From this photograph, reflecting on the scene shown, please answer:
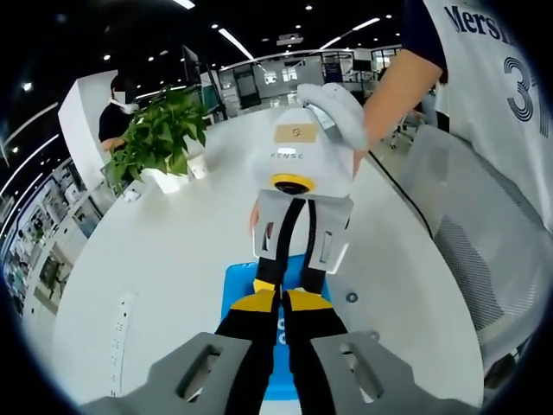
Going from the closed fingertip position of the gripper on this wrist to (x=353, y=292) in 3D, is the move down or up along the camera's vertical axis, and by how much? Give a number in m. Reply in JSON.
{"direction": "down", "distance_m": 0.053}

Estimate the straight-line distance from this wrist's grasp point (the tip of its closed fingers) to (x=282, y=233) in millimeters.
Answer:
58

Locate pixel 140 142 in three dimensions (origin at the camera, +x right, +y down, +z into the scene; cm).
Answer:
(-39.3, -18.8, 37.9)

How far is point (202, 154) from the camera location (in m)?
0.554

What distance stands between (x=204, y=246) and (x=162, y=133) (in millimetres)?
313

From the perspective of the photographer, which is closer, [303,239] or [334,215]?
[334,215]

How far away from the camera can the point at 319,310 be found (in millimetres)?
80

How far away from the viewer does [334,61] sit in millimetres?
3831

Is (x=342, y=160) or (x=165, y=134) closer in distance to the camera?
(x=342, y=160)

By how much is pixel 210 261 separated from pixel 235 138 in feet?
2.445

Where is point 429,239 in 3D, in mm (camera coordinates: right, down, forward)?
(257, 52, 232)

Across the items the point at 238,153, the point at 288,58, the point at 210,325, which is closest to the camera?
the point at 210,325

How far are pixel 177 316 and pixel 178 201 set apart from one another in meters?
0.374

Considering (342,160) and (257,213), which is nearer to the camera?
(342,160)

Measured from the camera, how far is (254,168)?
11.0cm

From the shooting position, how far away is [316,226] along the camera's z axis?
153mm

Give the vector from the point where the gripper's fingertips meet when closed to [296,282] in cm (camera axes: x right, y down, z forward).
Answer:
(2.0, 4.1, 11.8)

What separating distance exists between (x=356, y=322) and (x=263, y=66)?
6132mm

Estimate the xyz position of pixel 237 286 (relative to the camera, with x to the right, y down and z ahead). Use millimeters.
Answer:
(-57, 104, 224)

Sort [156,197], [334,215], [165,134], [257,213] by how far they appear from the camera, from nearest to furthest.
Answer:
[334,215] < [257,213] < [165,134] < [156,197]

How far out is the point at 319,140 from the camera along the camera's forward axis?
0.095 metres

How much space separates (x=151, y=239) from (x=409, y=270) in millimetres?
552

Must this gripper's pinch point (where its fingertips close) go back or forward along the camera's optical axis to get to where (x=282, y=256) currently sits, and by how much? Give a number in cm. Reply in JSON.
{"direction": "forward", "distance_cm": 4.4}

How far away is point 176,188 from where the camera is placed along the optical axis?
56.1cm

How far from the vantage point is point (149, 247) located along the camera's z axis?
0.362 metres

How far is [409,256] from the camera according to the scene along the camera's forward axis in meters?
0.224

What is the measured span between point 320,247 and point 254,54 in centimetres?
614.0
